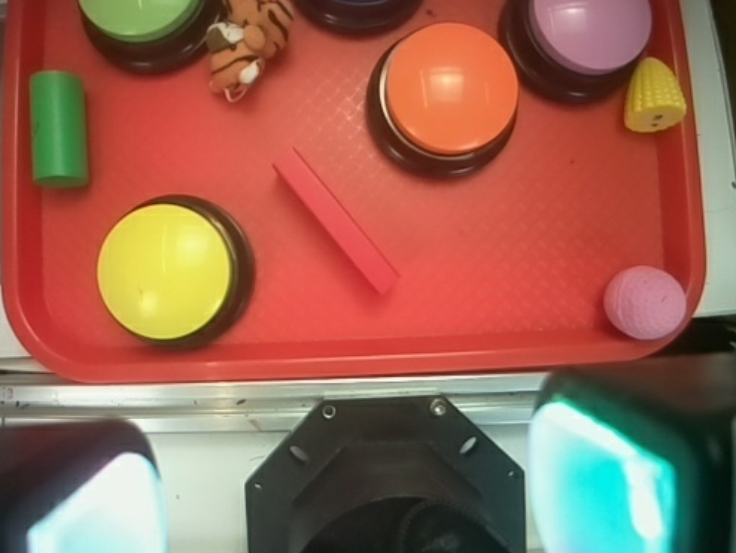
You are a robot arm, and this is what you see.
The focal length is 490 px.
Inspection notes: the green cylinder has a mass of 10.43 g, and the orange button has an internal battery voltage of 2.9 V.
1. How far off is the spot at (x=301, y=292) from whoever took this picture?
0.288 meters
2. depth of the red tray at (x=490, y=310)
0.292 meters
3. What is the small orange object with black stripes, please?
A toy tiger
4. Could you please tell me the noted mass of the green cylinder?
10.43 g
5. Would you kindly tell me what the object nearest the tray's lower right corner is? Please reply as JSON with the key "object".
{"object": "pink textured ball"}
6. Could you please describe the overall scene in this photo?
A red tray holds several round, dome-topped buttons with dark bases, along with a few small items such as a green cylinder, a red bar, a toy tiger, a yellow corn-like piece and a pink ball. In front of the tray is a black mechanical part, with blurry gripper fingers showing bright white and teal areas at the lower corners.
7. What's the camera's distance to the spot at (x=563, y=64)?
0.269 meters
